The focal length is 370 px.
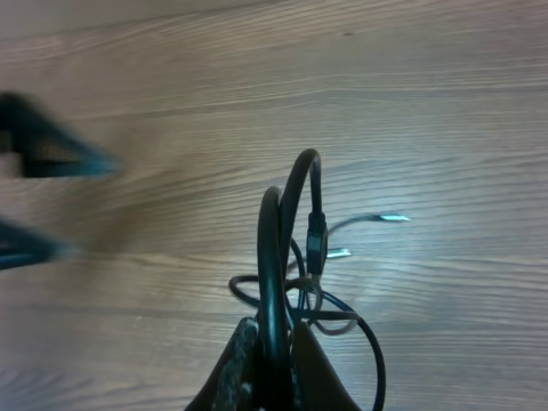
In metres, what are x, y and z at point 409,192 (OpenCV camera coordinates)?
(0.164, -0.016, 0.443)

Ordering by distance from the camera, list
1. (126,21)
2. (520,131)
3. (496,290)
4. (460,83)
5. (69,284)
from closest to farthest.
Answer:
(496,290), (520,131), (460,83), (69,284), (126,21)

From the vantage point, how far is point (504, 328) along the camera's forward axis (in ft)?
1.28

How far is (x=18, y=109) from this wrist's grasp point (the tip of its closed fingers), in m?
0.28

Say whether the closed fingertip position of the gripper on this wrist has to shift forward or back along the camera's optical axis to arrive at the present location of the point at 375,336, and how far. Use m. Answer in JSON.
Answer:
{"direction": "forward", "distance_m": 0.324}

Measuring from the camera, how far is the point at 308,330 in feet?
0.28

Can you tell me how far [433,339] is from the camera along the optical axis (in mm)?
403

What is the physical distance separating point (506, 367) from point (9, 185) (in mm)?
727

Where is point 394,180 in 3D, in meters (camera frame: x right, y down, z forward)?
(0.148, -0.030, 0.450)

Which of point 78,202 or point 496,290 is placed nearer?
point 496,290

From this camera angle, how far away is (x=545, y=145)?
0.42 meters

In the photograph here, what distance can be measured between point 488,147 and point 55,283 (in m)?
0.60

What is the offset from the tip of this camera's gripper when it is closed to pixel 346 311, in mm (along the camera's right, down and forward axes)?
(82, 89, 336)

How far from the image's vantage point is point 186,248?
0.50 metres

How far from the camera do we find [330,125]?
486 millimetres

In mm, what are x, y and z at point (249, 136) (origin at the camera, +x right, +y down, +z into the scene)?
(-33, -95, 511)

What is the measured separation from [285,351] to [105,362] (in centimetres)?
50.2

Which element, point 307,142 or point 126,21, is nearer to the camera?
point 307,142

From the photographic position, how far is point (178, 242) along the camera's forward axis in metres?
0.50

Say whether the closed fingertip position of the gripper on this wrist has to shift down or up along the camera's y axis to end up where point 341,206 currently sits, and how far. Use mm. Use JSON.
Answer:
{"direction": "up", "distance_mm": 34}

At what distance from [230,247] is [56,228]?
27.5 cm

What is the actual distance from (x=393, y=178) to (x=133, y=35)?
46.9cm

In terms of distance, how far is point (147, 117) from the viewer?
559 mm

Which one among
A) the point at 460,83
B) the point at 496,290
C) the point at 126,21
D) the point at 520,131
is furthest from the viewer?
the point at 126,21

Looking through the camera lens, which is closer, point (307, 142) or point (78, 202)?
point (307, 142)

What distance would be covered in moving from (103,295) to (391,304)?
380mm

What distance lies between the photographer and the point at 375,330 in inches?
16.55
